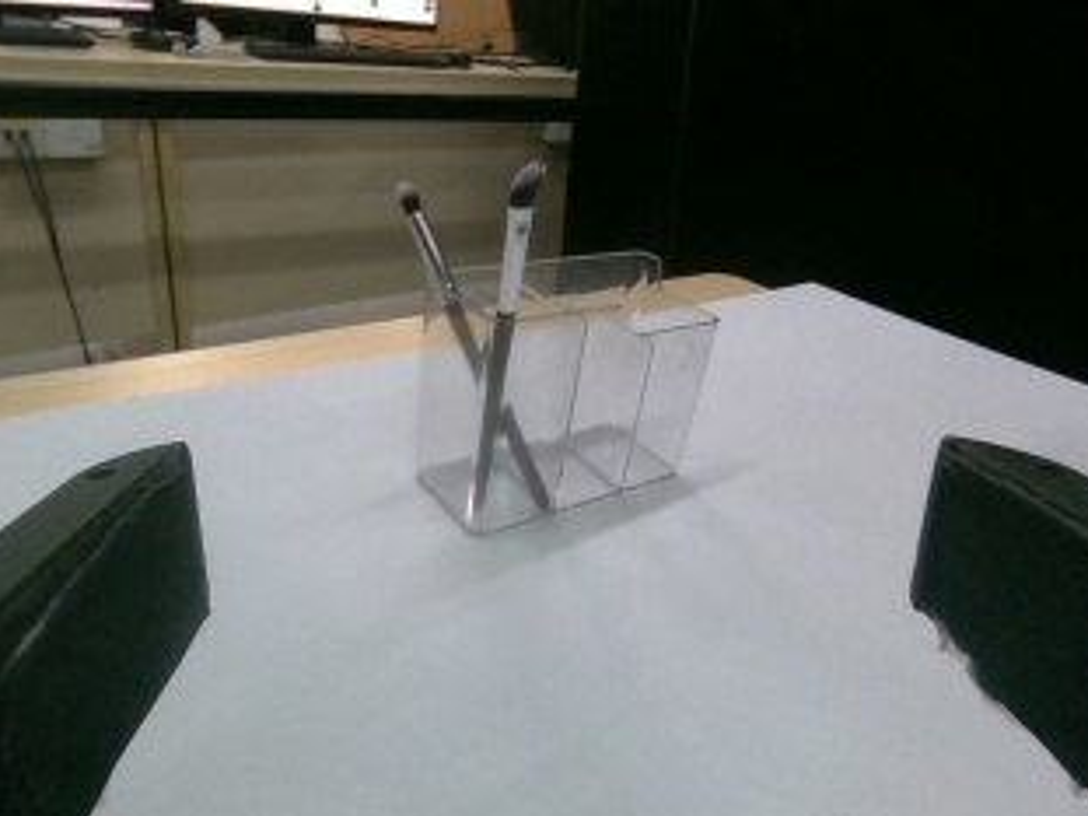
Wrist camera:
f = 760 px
Assuming the camera doesn't move, which way should the socket seen at <64, 138> be pushed sideways so it sits in the horizontal centre of the image?
right
hey, quick one: if someone slid the holder seen at <613, 341> over to the socket seen at <64, 138>, would it be getting closer to the camera or farther from it?
farther
The socket seen at <64, 138> is fixed in place; which horizontal direction should the holder seen at <613, 341> be shifted to reach it?
left
I need the image direction: is the holder seen at <613, 341> up or down from the socket seen at <64, 138> in this shot?
down
